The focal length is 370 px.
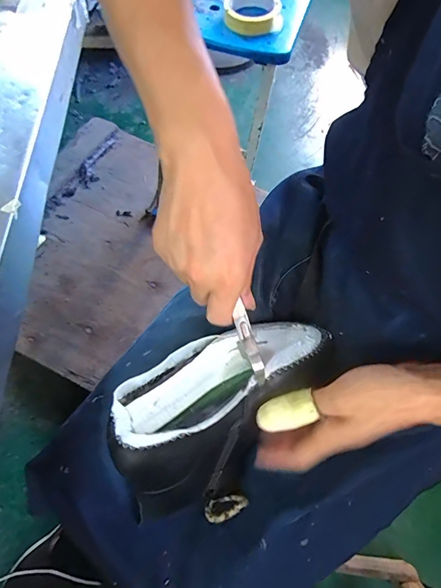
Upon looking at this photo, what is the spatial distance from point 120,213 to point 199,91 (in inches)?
34.81

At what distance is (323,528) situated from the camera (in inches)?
14.54

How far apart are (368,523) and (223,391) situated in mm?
209

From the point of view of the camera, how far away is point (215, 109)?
0.855ft

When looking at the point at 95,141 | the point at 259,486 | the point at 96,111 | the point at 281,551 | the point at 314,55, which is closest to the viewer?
the point at 281,551

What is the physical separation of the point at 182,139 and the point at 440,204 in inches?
7.10

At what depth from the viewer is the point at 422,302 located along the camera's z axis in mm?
265

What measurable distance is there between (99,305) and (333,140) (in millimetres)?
731

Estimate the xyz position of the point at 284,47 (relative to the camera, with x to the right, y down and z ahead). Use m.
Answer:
(0.112, -0.433, 0.657)

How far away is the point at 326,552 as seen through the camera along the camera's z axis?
0.37 m

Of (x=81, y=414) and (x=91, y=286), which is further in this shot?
(x=91, y=286)

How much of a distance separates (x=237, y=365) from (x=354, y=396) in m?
0.11

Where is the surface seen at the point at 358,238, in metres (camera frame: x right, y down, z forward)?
(0.111, -0.044, 0.295)

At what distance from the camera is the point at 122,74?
1525 mm

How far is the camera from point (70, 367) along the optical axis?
0.86 metres

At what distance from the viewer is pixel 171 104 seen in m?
0.26

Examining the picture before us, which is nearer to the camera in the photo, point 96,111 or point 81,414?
point 81,414

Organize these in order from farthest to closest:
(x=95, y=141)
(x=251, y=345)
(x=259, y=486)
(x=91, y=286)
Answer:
(x=95, y=141) > (x=91, y=286) > (x=259, y=486) > (x=251, y=345)

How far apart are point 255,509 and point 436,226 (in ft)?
1.08

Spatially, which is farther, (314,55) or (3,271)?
(314,55)

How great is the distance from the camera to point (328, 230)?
385mm

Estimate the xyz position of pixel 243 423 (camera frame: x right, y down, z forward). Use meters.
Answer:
(0.022, 0.122, 0.345)

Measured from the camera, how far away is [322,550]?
0.37 meters
